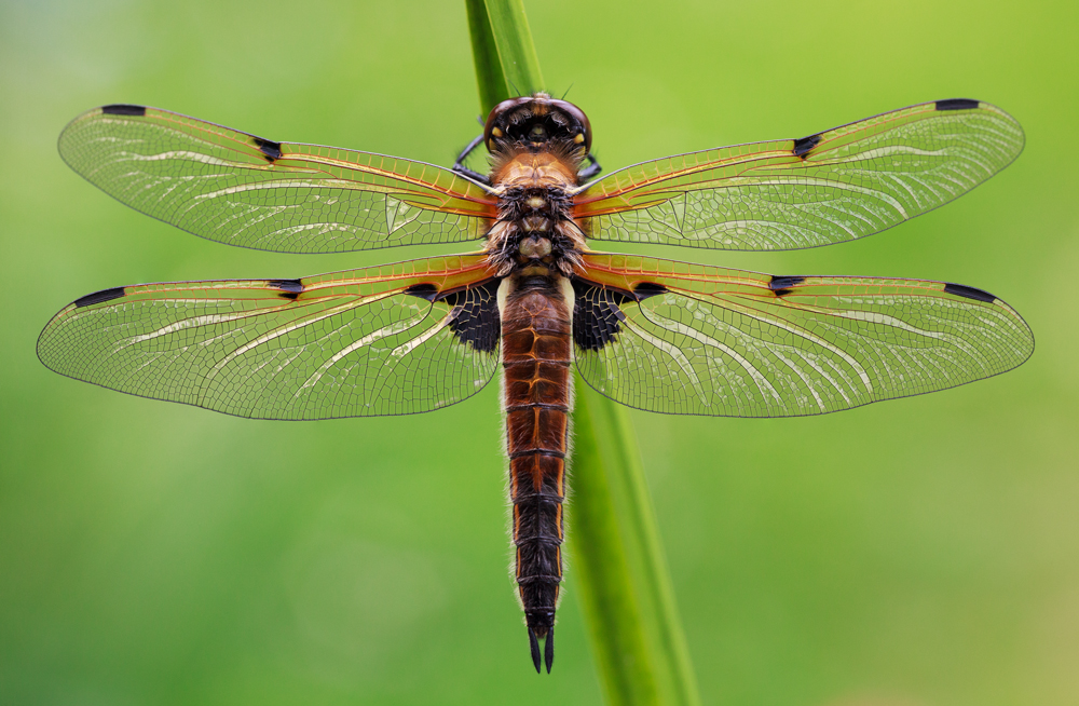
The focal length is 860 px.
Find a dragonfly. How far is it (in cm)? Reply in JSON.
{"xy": [535, 282], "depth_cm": 6.5}
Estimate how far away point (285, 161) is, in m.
0.07
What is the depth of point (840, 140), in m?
0.06
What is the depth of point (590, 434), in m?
0.06
